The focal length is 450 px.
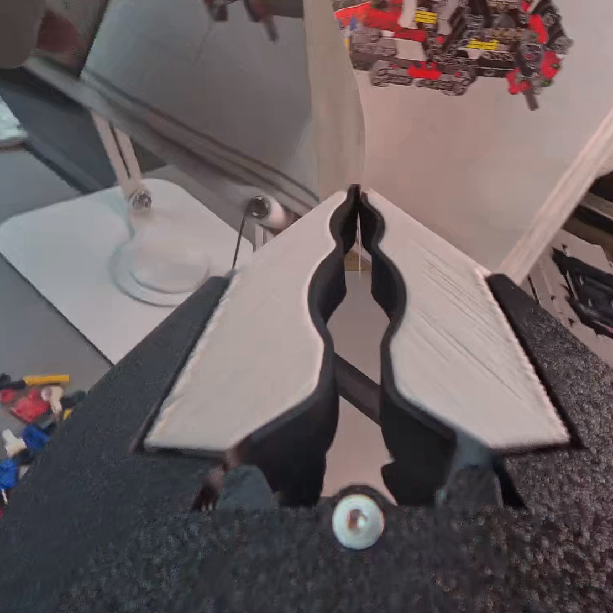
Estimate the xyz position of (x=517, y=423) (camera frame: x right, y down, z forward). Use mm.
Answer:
(32, 17, 67)

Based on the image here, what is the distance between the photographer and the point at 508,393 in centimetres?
7.1

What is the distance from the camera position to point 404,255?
0.328 ft

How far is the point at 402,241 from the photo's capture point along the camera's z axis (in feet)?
0.34

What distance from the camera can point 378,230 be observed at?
0.11 meters

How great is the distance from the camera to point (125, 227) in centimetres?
41.5

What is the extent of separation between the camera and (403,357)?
7.8 cm

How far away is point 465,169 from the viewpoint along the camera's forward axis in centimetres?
18.9

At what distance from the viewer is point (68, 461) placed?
0.07 metres

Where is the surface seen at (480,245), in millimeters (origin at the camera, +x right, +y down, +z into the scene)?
(79, -29, 189)

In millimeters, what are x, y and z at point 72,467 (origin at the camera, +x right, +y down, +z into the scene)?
(-31, 21, 70)

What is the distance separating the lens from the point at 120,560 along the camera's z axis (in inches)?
2.23
